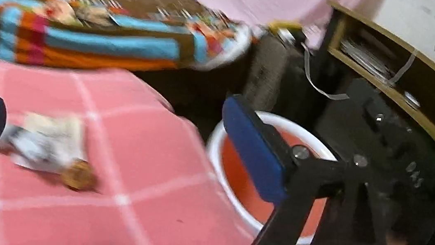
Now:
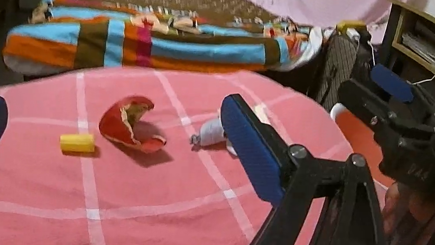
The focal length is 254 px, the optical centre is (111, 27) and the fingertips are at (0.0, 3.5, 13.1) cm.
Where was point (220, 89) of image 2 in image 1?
[68, 89]
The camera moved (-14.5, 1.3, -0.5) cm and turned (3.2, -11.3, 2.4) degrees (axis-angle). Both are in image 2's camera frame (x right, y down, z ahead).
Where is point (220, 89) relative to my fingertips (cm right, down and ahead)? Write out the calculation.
Match in image 1: (68, 89)
Lens distortion: too large to triangulate
Estimated depth ≈ 29.8 cm
Right of the camera ≈ 14.0 cm
Down from the camera ≈ 8.1 cm
Offset = (right, down, depth) - fingertips = (14.0, 8.1, 29.8) - (0.0, 3.5, 13.1) = (14.0, 4.6, 16.7) cm
If I closed now, would that point be between the fingertips? no
